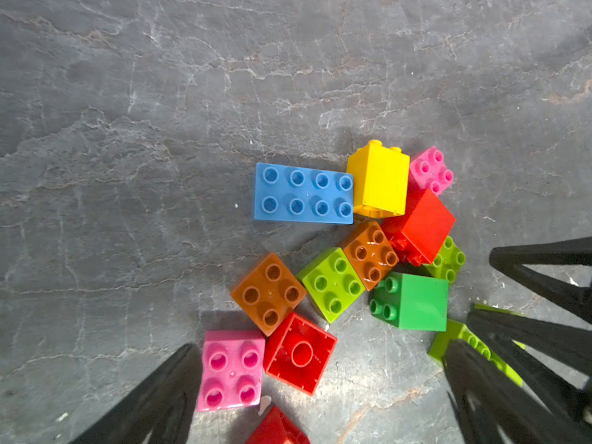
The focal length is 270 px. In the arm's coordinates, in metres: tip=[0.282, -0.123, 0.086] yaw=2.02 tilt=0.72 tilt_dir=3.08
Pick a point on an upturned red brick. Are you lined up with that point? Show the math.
Upturned red brick: pixel (299, 353)
Spot straight below the gripper: (278, 319)
Offset right in the picture ≈ 0.012 m
Offset up in the picture ≈ -0.019 m
Picture right, in the arm's axes = (cos(yaw), sin(yaw)) = (cos(2.02), sin(2.02)) = (-0.434, 0.901)
Picture up, in the arm's axes = (-sin(yaw), cos(yaw)) = (-0.901, -0.434)
Move = offset right · picture right + offset up · picture up = 0.012 · (-0.434, 0.901) + (-0.019) · (-0.901, -0.434) = (0.012, 0.019) m
Target = tip + move = (0.282, -0.123) + (0.012, 0.019) = (0.294, -0.104) m
Length of the move = √(0.012² + 0.019²) = 0.022 m
Lined up (within 0.02 m)? 0.022 ≥ 0.02, so no
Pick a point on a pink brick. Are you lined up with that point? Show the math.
Pink brick: pixel (230, 370)
Spot straight below the gripper: (278, 319)
Offset right in the picture ≈ -0.025 m
Offset up in the picture ≈ -0.022 m
Picture right, in the arm's axes = (cos(yaw), sin(yaw)) = (cos(2.02), sin(2.02)) = (-0.434, 0.901)
Picture up, in the arm's axes = (-sin(yaw), cos(yaw)) = (-0.901, -0.434)
Move = offset right · picture right + offset up · picture up = -0.025 · (-0.434, 0.901) + (-0.022) · (-0.901, -0.434) = (0.031, -0.013) m
Target = tip + move = (0.282, -0.123) + (0.031, -0.013) = (0.313, -0.136) m
Length of the move = √(0.031² + (-0.013)²) = 0.034 m
Lined up (within 0.02 m)? 0.034 ≥ 0.02, so no
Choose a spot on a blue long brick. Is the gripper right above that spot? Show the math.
Blue long brick: pixel (303, 193)
Spot straight below the gripper: (278, 319)
Offset right in the picture ≈ 0.013 m
Offset up in the picture ≈ 0.068 m
Picture right, in the arm's axes = (cos(yaw), sin(yaw)) = (cos(2.02), sin(2.02)) = (-0.434, 0.901)
Picture up, in the arm's axes = (-sin(yaw), cos(yaw)) = (-0.901, -0.434)
Move = offset right · picture right + offset up · picture up = 0.013 · (-0.434, 0.901) + 0.068 · (-0.901, -0.434) = (-0.067, -0.018) m
Target = tip + move = (0.282, -0.123) + (-0.067, -0.018) = (0.215, -0.141) m
Length of the move = √((-0.067)² + (-0.018)²) = 0.069 m
Lined up (within 0.02 m)? 0.069 ≥ 0.02, so no
